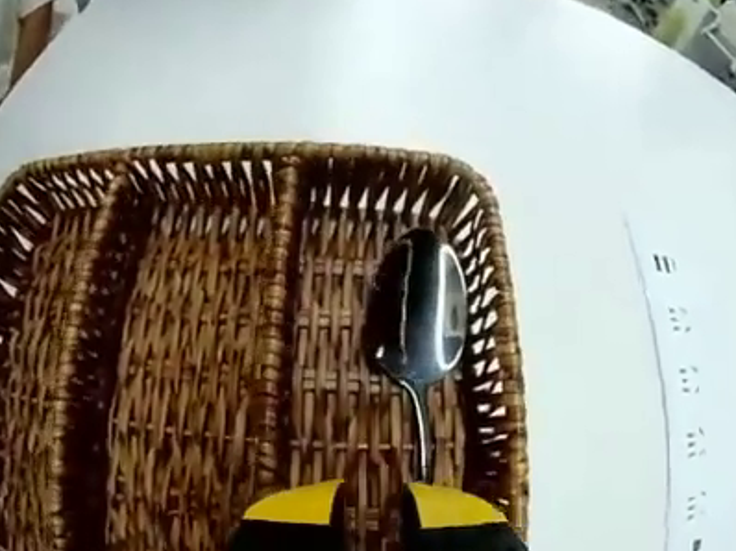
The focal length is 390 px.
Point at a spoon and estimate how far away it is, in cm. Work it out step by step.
Pixel: (415, 317)
Edges: (362, 340), (458, 363)
Size in the image = sqrt((458 - 362)^2 + (363 - 340)^2) = 99 px
True size: about 3.7 cm
Depth = focal length * true size / size in the image = 390 * 3.7 / 99 = 14.6 cm
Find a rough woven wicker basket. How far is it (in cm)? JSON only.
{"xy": [156, 368], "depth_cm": 15.3}
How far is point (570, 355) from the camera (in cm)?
17.9
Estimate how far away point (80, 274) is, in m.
0.12
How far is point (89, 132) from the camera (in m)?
0.21
